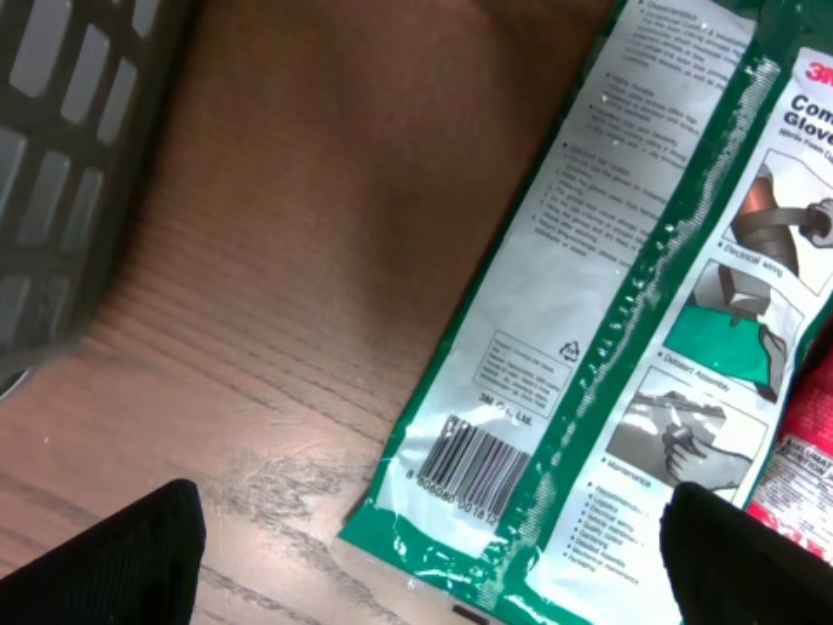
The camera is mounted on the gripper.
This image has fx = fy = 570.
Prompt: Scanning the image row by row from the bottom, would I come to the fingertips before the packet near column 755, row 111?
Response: yes

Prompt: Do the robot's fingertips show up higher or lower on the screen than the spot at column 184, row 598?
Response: higher

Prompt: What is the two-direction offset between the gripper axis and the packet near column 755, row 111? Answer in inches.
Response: 5.0 inches right, then 1.9 inches up

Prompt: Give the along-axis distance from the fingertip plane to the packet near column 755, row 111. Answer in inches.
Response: roughly 6.2 inches

